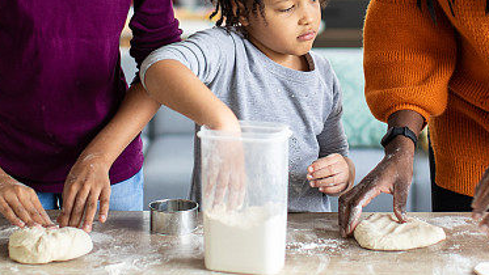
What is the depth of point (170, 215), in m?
1.591
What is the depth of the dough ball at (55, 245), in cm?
149.4
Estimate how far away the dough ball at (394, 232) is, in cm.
155.1
